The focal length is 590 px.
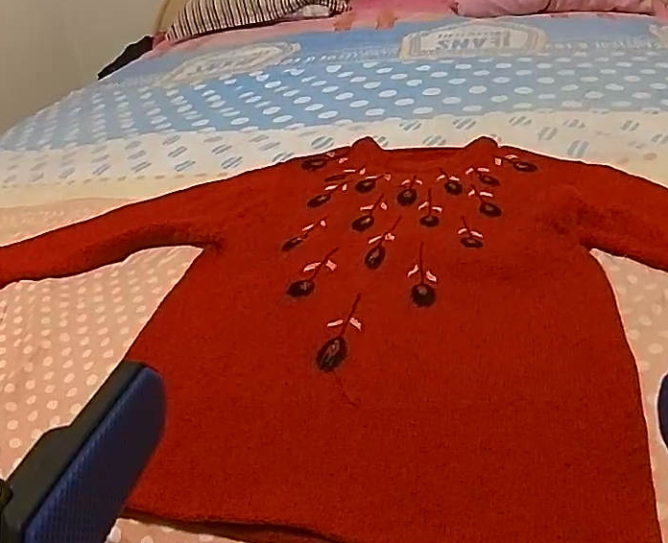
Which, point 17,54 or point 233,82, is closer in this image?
point 233,82

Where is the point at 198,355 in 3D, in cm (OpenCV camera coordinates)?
(-10.2, 6.4, 43.3)

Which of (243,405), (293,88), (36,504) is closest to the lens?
(36,504)

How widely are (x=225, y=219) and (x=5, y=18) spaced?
211.1 centimetres

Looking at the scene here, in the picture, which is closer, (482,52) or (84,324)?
(84,324)

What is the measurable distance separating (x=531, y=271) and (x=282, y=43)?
1.211 m

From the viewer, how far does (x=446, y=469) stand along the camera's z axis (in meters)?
0.314

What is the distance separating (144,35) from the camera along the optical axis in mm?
2310

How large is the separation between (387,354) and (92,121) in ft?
3.197

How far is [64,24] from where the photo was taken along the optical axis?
2.350 meters

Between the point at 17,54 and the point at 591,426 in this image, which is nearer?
the point at 591,426

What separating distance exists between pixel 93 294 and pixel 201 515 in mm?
303

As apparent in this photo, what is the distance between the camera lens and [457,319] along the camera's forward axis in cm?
41.7

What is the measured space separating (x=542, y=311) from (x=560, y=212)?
13.8 cm

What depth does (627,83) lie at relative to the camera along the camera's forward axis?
2.670 feet

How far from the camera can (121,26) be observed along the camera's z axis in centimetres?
232.2

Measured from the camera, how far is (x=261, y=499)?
0.321 meters

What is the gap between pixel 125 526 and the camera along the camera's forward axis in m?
0.326

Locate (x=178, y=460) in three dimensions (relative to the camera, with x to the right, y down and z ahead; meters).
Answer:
(-0.100, 0.120, 0.352)

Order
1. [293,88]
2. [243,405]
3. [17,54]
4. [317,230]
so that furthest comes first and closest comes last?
[17,54] → [293,88] → [317,230] → [243,405]

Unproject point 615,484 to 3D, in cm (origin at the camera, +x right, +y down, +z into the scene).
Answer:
(14.5, 11.8, 27.6)

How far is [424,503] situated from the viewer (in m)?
0.300

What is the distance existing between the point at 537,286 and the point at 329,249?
18.9 cm
